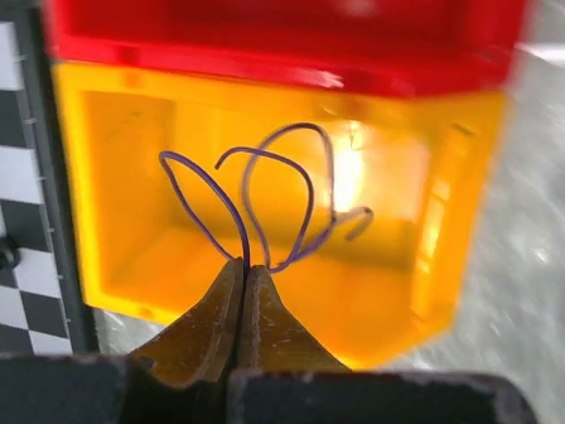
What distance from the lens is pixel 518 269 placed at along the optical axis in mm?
260

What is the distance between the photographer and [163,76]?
18.7 centimetres

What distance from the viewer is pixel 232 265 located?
138 millimetres

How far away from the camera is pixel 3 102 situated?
28.4cm

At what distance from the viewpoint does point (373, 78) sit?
0.166 m

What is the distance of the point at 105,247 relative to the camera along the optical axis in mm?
237

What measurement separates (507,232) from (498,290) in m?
0.035

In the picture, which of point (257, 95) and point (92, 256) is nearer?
point (257, 95)

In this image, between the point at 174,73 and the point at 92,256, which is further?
the point at 92,256

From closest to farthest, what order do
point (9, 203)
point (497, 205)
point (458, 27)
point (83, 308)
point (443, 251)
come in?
point (458, 27) < point (443, 251) < point (497, 205) < point (9, 203) < point (83, 308)

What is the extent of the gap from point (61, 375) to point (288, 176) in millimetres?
242

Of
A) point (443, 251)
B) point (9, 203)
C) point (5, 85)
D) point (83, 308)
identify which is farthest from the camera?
point (83, 308)

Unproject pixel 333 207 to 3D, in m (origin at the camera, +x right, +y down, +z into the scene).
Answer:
(0.028, -0.002, 0.272)

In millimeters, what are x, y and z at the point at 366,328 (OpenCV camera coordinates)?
(39, 55, 232)

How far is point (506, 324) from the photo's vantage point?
275 millimetres

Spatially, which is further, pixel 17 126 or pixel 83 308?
pixel 83 308

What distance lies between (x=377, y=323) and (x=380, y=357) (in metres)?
0.019

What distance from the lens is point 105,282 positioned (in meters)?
0.240

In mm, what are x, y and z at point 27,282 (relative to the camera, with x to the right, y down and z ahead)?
(-179, 49, 338)

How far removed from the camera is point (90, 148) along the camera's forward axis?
21.4cm

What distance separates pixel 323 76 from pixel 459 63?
0.054m

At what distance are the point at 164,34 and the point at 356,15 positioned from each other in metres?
0.089

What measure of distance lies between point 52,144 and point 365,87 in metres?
0.205
